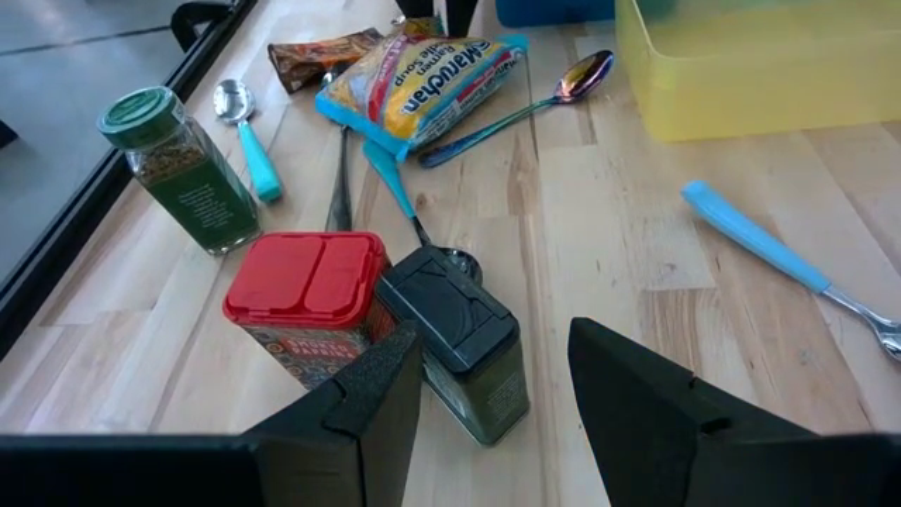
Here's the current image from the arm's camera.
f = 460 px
A curtain is raised over the photo from its bottom edge. Which of the spoon at (586,72) or the black-lidded jar at (427,293) gets covered first?
A: the spoon
B: the black-lidded jar
B
A vertical line sweeps across the photo from right to left. Which does it reach last, the spoon at (586,72) or the red plastic lid at (307,273)?
A: the spoon
B: the red plastic lid
B
If the red plastic lid at (307,273) were turned to face away from the spoon at (586,72), which way would it face in the image, right or left?
A: right
B: left
B
Someone says the red plastic lid at (307,273) is nearer to the camera than the spoon at (586,72). Are they right?
A: no
B: yes
B
To centre the red-lidded tin at (299,302) by trimming the frame, which side should I trim, left or right?
A: left
B: right
B
After spinning the image half a turn, is the red-lidded tin at (299,302) on the right-hand side?
A: no
B: yes
B
